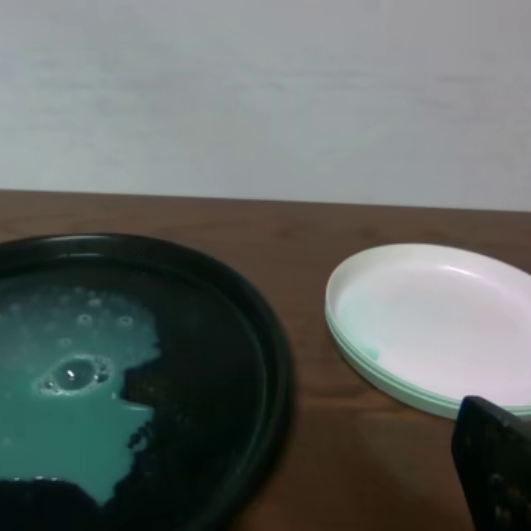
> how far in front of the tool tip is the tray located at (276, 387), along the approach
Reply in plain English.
In the pointing direction, the distance still to close between the jaws and the tray located at (276, 387) is 18.7 centimeters.
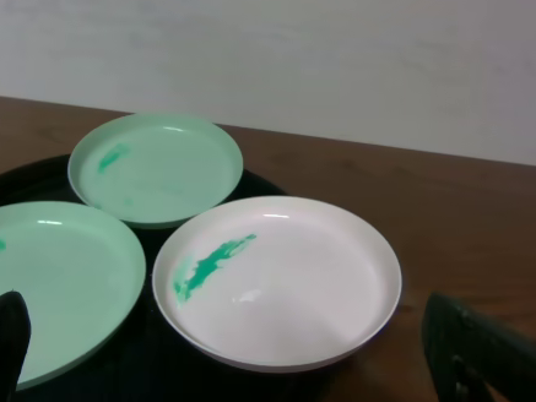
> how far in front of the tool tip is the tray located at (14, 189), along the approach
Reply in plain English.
In the pointing direction, the distance still to close between the jaws and the tray located at (14, 189) is 29.6 centimeters.
